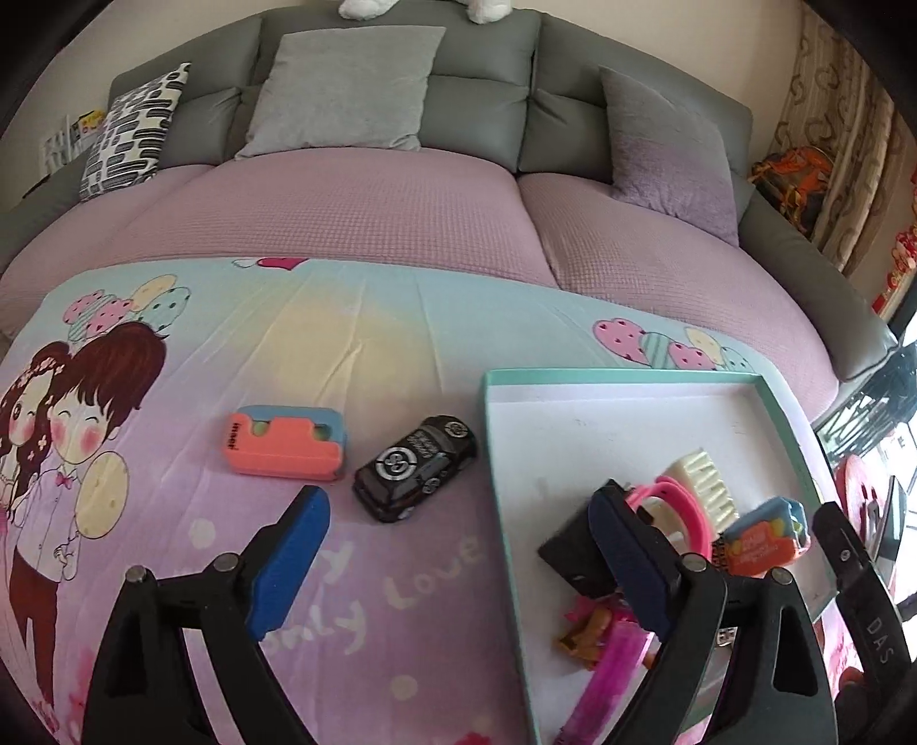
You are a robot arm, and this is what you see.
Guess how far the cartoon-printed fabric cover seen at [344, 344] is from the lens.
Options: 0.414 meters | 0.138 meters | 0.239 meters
0.239 meters
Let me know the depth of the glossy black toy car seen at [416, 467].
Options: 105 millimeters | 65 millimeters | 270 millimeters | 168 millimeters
168 millimeters
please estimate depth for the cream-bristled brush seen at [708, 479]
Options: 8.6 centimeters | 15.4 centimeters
15.4 centimeters
